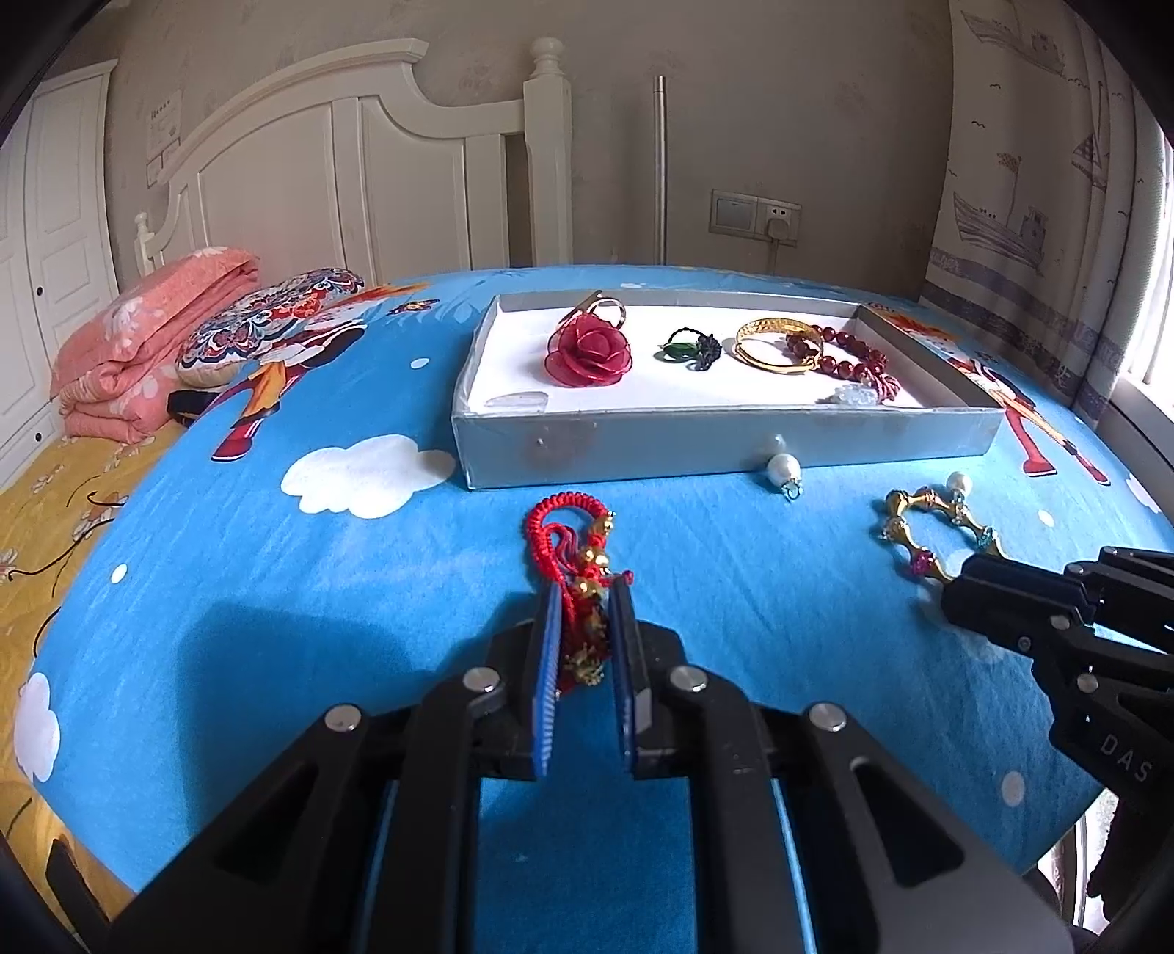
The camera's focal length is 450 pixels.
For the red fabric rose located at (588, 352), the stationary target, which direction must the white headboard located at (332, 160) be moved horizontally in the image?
right
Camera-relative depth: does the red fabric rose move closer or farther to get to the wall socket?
farther
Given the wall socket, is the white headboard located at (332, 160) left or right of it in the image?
left
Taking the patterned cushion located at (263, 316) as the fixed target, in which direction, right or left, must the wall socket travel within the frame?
left
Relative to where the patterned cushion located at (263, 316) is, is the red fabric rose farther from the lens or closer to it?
closer
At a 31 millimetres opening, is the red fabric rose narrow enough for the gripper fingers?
nope
